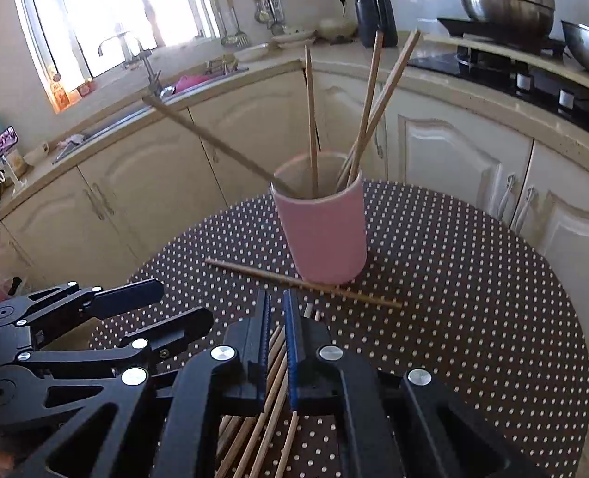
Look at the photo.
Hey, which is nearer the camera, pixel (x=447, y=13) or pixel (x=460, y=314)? pixel (x=460, y=314)
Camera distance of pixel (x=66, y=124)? 97.9 centimeters
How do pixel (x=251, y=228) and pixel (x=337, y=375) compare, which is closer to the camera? pixel (x=337, y=375)
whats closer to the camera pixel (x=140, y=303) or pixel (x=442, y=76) pixel (x=140, y=303)
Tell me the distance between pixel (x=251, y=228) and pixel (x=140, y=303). 22.0 centimeters
